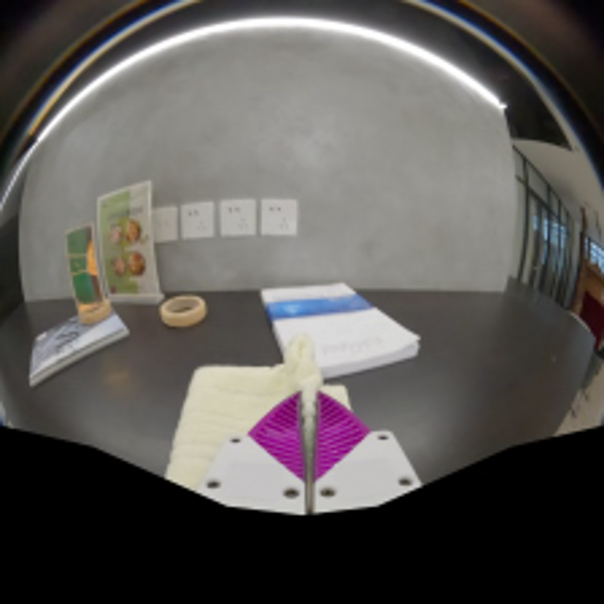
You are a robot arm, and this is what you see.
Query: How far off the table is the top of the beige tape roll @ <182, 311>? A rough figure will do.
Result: About 1 in
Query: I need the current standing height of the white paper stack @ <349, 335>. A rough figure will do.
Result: About 1 in
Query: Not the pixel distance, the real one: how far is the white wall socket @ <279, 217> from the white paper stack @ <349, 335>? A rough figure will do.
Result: About 13 in
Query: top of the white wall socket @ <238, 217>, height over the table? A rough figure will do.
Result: About 9 in
